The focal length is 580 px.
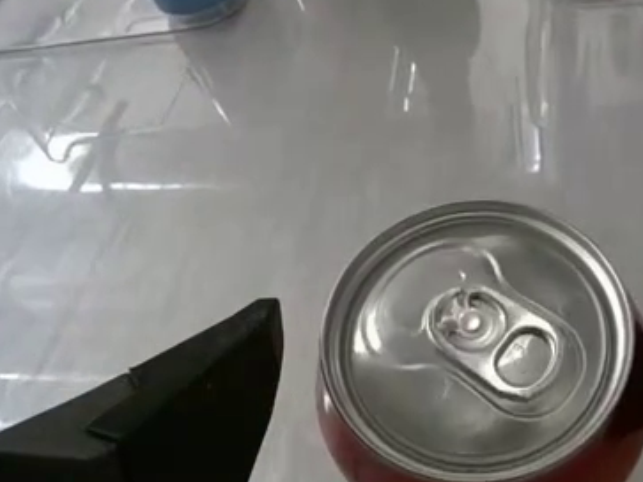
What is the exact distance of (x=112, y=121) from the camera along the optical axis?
1.298 ft

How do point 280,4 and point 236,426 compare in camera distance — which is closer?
point 236,426

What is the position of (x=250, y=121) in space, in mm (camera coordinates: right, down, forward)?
(-41, -73, 359)

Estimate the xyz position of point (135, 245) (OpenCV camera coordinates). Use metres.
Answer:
(-0.095, 0.002, 0.320)

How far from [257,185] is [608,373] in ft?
0.841

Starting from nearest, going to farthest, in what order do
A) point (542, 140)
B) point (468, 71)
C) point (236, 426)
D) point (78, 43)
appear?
point (236, 426)
point (542, 140)
point (468, 71)
point (78, 43)

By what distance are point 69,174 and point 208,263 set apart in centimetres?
13.0

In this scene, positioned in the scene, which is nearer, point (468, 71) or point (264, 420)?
point (264, 420)

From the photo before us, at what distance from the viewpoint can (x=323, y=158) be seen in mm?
324

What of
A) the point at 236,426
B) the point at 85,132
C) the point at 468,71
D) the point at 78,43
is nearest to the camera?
the point at 236,426

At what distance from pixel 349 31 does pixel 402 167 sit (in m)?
0.141

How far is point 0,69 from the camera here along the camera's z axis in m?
0.473

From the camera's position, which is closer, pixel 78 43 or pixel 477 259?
pixel 477 259

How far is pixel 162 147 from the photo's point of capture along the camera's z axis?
0.366 m

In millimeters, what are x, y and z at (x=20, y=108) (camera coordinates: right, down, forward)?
(-205, -92, 432)

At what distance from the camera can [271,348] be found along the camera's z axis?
102mm

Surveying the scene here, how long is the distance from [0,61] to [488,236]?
1.594ft

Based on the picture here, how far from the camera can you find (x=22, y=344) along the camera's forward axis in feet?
0.981

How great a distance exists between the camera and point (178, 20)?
17.68 inches

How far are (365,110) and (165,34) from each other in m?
0.192

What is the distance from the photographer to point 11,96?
17.53 inches

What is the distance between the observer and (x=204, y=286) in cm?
28.9

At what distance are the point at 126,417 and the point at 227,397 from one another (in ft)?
0.066
